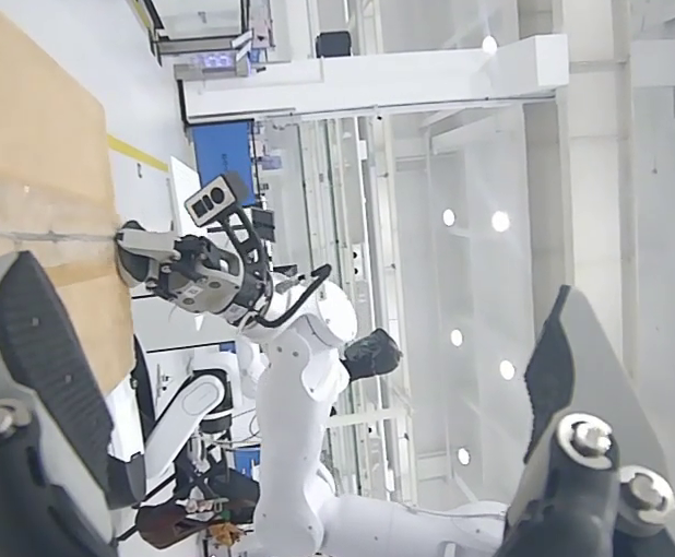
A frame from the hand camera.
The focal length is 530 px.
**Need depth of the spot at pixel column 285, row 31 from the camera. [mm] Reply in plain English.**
In camera coordinates, the spot at pixel column 285, row 31 has a depth of 6278 mm.

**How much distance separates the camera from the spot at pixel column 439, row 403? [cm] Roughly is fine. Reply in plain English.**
The spot at pixel column 439, row 403 appears at a camera distance of 783 cm.

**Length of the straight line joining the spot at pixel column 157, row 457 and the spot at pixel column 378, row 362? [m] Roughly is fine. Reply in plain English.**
The Euclidean distance from the spot at pixel column 157, row 457 to the spot at pixel column 378, row 362 measures 1.00 m.

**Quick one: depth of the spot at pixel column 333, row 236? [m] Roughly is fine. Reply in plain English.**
In camera coordinates, the spot at pixel column 333, row 236 has a depth of 7.44 m.

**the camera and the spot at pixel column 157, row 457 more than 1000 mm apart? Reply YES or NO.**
YES

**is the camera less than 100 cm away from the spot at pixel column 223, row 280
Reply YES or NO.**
YES

